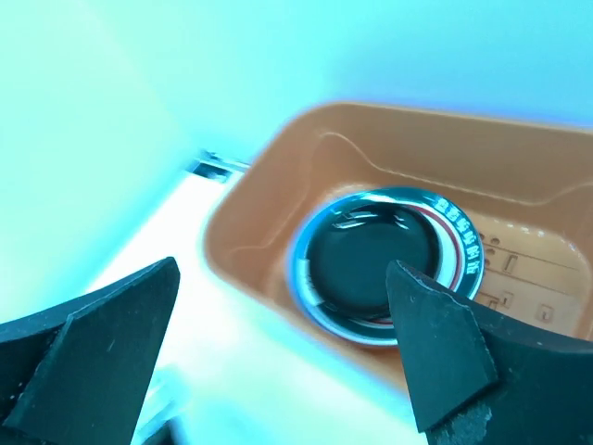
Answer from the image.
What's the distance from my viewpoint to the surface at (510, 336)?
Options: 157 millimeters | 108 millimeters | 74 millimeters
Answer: 74 millimeters
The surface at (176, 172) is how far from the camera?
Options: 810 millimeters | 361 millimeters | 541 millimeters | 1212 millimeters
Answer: 810 millimeters
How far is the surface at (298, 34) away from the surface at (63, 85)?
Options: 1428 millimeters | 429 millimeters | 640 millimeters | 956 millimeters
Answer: 429 millimeters
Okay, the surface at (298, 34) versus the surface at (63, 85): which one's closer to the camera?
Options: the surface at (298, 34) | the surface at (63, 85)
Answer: the surface at (298, 34)
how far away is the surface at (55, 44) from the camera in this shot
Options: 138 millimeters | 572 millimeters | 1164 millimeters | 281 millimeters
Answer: 572 millimeters
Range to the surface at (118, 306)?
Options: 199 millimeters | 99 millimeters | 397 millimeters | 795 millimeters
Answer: 99 millimeters
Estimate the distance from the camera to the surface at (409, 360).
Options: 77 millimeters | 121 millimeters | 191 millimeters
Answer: 121 millimeters
